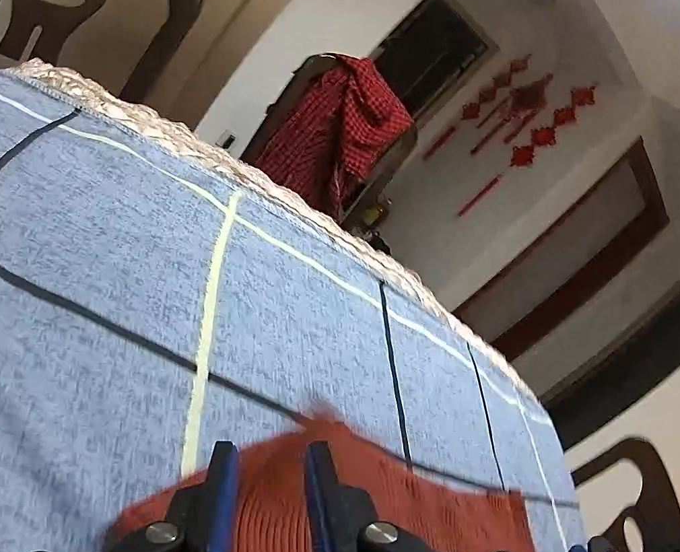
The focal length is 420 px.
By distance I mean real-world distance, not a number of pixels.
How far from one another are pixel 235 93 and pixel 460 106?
2.299 m

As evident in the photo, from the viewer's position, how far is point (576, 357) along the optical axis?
2653mm

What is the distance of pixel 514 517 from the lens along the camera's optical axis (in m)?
0.319

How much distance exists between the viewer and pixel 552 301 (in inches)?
113.81

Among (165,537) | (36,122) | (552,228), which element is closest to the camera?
(165,537)

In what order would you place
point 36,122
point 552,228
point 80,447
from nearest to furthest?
point 80,447 → point 36,122 → point 552,228

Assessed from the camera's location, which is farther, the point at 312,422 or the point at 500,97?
the point at 500,97

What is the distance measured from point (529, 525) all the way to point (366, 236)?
283.3 cm

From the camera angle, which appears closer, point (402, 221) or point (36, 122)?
point (36, 122)

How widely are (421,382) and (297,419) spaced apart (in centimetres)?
17.2

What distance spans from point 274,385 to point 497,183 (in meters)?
2.641

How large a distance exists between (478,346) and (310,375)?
419 millimetres

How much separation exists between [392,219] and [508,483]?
295.3cm

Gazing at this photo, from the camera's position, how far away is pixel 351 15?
1501mm

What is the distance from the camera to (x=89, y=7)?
403 mm

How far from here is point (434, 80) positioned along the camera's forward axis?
10.771ft

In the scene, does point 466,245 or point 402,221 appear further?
point 402,221

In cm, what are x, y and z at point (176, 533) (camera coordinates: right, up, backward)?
(-3.1, -5.1, -6.6)

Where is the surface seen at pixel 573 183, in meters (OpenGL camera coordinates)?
(1.390, 0.589, -2.139)

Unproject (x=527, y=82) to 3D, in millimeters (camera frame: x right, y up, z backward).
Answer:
(1465, 1504, -2698)

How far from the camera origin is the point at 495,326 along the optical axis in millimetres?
3070

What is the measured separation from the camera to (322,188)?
1.083m

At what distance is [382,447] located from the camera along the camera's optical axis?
0.269 meters
